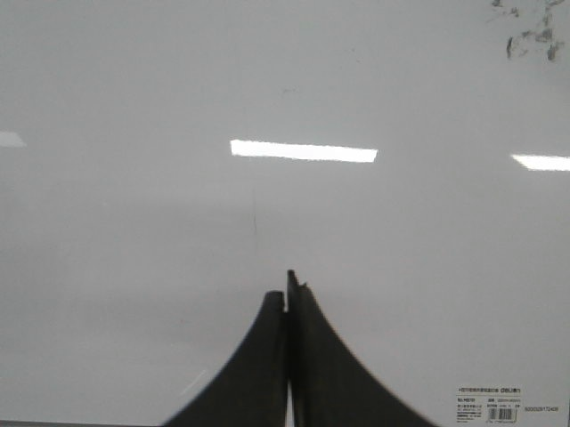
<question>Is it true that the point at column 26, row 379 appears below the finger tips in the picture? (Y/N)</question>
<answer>Y.</answer>
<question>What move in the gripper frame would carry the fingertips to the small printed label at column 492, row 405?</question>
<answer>Right 15.4 cm, down 18.9 cm, forward 16.3 cm.</answer>
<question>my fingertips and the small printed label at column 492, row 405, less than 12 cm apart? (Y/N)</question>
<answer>N.</answer>
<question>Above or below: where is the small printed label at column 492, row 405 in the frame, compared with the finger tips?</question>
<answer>Below.</answer>
